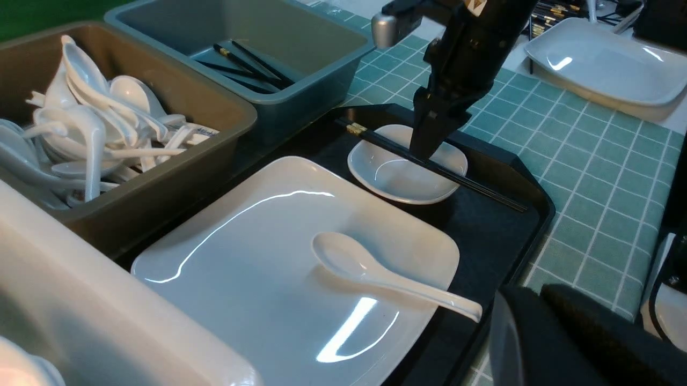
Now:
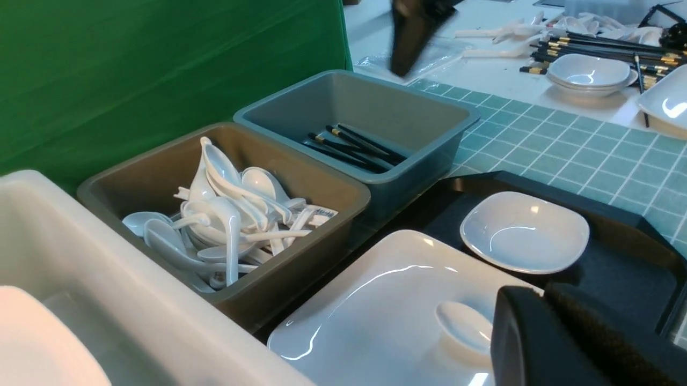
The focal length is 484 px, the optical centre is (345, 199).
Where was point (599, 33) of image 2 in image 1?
out of view
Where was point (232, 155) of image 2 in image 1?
[101, 60]
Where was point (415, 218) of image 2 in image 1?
[304, 145]
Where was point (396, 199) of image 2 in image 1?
[286, 124]
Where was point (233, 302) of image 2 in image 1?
[89, 220]
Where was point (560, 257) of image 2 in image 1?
[438, 189]
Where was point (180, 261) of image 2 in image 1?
[29, 175]
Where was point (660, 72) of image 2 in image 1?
[548, 22]
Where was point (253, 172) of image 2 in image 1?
[124, 81]
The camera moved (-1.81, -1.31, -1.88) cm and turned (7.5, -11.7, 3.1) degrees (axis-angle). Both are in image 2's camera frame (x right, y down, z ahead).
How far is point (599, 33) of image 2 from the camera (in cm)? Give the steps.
Same point in image 1: out of view, so can't triangulate
Depth by eye ≈ 109.9 cm
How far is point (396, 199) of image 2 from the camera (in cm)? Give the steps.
Same point in image 1: (286, 124)
Lens distortion: small
Corrected for the turn = (286, 124) rotated by (-7.5, 11.7, -3.1) degrees = (383, 189)
Parallax in x = 383 − 396 = -13 px
Pixels from centre = 383 − 345 = 38 px
Depth = (focal length × move right − pixels from centre × move ahead) ÷ parallax = (484 × (-1.81) − 38 × (-1.88)) ÷ (-13) = (-876.04 − (-71.44)) ÷ (-13) = -804.6 ÷ (-13) = 61.9 cm
